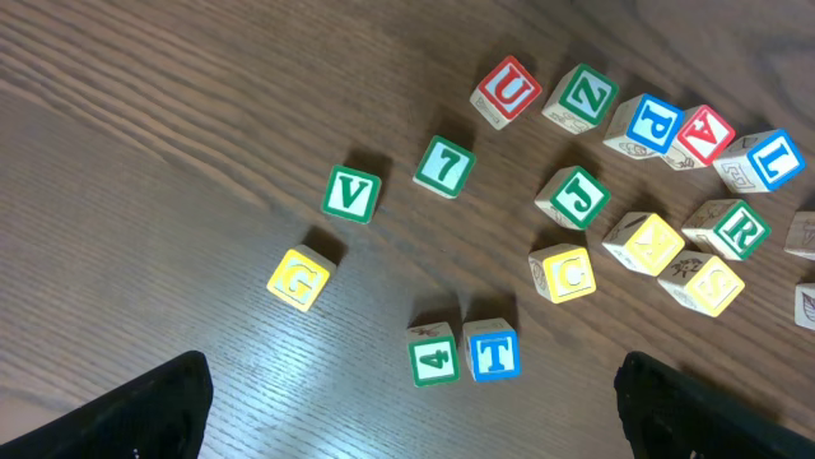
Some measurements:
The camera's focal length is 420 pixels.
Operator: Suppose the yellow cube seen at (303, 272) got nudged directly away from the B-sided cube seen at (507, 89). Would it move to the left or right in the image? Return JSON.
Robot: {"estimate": "left"}
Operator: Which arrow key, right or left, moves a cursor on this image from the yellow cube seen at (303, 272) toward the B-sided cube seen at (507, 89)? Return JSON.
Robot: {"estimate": "right"}
